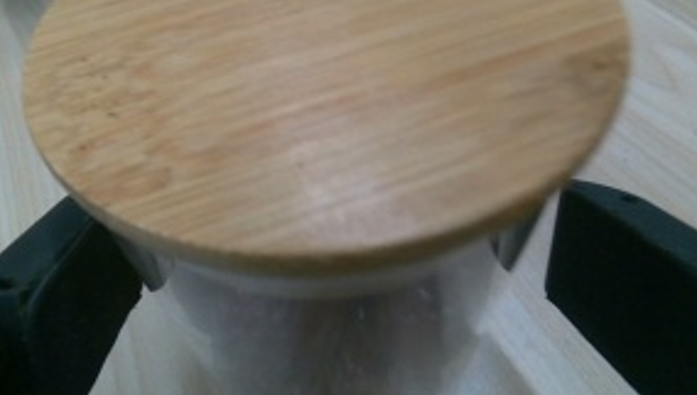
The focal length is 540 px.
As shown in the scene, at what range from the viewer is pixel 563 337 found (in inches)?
4.62

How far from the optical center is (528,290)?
0.406ft

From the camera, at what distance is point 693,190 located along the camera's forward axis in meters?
0.139

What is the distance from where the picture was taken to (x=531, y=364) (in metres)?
0.114

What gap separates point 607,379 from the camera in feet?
0.368

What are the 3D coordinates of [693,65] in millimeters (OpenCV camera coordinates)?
(101, -39, 166)

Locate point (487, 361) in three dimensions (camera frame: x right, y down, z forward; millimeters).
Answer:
(28, 34, 114)

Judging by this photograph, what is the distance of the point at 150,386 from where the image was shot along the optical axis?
0.111 m

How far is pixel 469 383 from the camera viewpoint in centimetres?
11.2

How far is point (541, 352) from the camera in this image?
11.5cm

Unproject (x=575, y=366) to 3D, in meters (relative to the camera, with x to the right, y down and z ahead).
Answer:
(0.045, 0.034, 0.114)

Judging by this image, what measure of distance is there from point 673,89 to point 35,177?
0.186 meters

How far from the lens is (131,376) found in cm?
11.2

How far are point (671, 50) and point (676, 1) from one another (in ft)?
0.088
